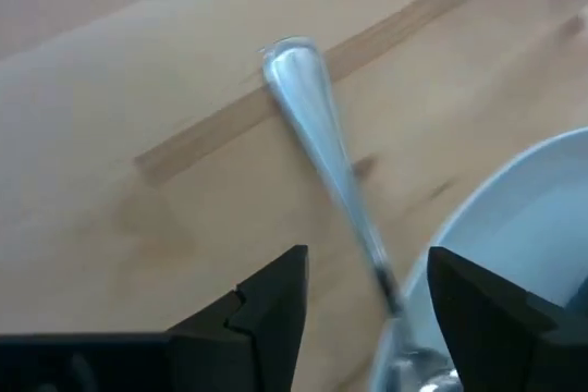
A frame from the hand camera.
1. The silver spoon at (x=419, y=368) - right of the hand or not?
yes
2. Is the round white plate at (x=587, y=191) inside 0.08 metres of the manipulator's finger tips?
no
